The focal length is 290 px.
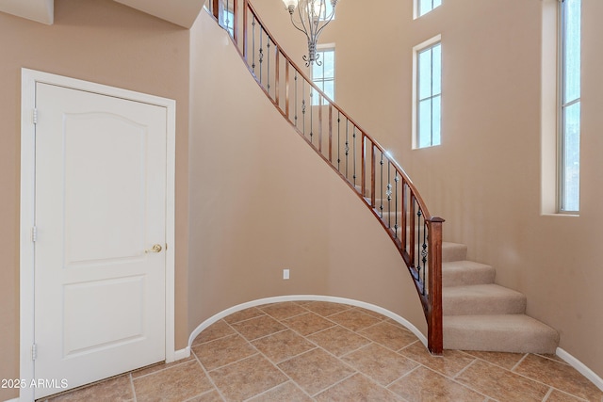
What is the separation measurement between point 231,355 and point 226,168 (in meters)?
1.90

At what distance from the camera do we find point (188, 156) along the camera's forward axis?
255cm

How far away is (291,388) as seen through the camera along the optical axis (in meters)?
2.12

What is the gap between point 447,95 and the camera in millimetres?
4078

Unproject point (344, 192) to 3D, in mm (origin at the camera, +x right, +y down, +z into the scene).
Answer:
(551, -109, 3768)

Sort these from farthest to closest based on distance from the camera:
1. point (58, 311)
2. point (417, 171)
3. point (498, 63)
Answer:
1. point (417, 171)
2. point (498, 63)
3. point (58, 311)

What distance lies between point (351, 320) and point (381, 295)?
0.48m

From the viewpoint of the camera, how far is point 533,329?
2.63 m

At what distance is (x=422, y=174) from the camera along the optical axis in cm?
443

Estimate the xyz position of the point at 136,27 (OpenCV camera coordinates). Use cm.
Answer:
(-127, -133, 226)

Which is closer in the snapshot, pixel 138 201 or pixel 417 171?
pixel 138 201

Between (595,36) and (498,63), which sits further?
(498,63)

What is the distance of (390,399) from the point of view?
201 cm

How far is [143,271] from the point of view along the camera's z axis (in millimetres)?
2332

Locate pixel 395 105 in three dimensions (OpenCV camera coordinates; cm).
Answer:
(152, -154, 476)

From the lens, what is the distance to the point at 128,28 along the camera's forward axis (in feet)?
7.31

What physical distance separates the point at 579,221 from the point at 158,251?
11.4 ft

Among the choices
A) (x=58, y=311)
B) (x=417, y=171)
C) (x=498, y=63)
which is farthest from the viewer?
(x=417, y=171)

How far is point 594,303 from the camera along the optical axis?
2270mm

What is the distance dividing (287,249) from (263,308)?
2.63ft

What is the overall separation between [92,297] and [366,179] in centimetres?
400

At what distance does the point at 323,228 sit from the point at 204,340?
192 cm

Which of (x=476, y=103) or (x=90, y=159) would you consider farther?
(x=476, y=103)
